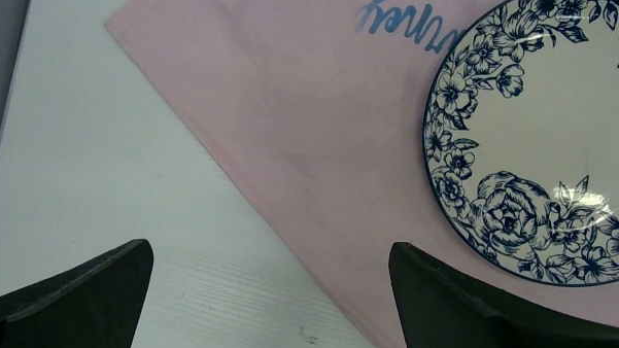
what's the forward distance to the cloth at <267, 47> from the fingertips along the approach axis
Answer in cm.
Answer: 20.8 cm.
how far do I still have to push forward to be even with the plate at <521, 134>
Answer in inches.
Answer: 5.9 in.
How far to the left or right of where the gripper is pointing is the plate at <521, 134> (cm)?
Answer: 18.3 cm to the right.
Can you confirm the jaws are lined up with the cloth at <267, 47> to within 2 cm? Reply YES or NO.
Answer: NO.
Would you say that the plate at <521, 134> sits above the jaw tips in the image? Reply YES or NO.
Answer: YES.
